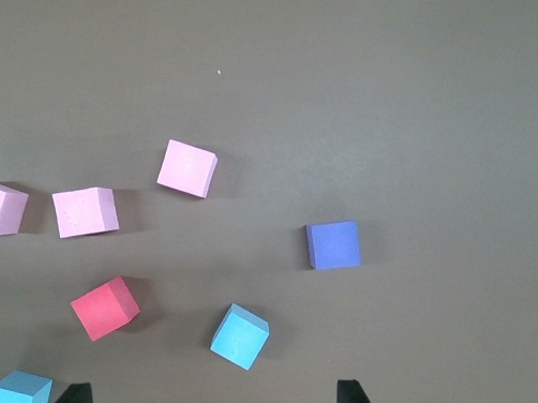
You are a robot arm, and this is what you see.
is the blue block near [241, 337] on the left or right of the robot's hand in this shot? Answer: right
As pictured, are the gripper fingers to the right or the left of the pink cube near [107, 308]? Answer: right
